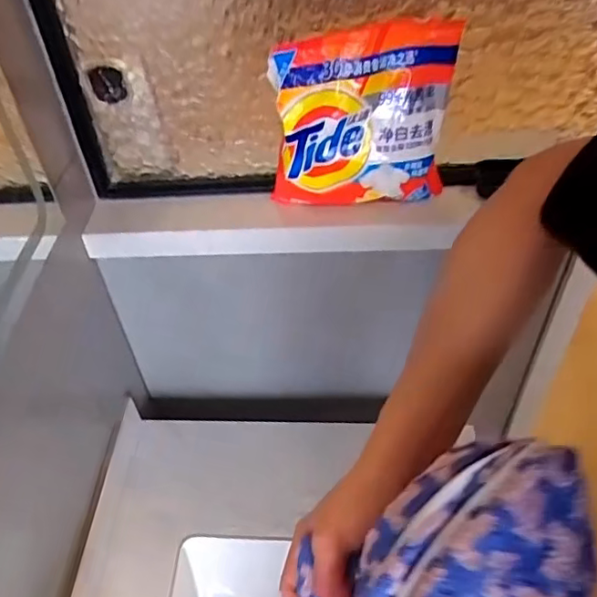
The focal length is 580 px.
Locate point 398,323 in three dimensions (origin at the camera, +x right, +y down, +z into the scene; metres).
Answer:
(0.133, 0.035, 0.785)

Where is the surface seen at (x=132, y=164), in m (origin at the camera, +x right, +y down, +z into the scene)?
(-0.208, -0.165, 0.729)

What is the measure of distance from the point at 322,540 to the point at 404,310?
1.379ft

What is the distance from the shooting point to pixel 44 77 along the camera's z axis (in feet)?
2.060

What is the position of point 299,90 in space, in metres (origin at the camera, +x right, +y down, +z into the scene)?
(-0.001, -0.204, 0.605)

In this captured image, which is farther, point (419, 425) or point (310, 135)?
point (310, 135)

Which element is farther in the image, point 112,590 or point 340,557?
point 112,590

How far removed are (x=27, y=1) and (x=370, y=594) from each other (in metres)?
0.604

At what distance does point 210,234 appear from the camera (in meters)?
0.692

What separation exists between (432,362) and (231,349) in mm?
470

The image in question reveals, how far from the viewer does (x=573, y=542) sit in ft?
0.989

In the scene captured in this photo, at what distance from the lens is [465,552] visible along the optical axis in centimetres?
28.7

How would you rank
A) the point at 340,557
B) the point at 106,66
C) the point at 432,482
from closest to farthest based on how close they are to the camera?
the point at 432,482 < the point at 340,557 < the point at 106,66

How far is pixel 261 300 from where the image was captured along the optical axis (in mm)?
763

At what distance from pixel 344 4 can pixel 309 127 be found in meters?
0.112

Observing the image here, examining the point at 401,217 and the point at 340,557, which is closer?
the point at 340,557

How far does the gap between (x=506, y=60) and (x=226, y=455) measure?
58.4cm

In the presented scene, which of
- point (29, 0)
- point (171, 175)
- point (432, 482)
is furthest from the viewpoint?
point (171, 175)

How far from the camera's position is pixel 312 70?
59.5cm

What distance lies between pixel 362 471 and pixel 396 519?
7.9 centimetres

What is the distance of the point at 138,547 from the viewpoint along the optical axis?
70.0cm

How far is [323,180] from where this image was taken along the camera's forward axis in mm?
666

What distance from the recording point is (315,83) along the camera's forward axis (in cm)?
60.3
